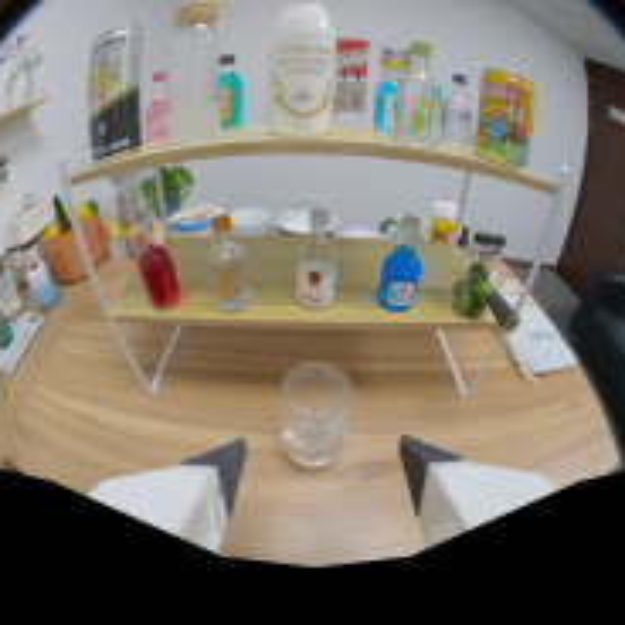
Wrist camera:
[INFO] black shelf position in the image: no black shelf in this image
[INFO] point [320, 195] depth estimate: 1.99 meters
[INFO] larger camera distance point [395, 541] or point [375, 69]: point [375, 69]
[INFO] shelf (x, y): [310, 307]
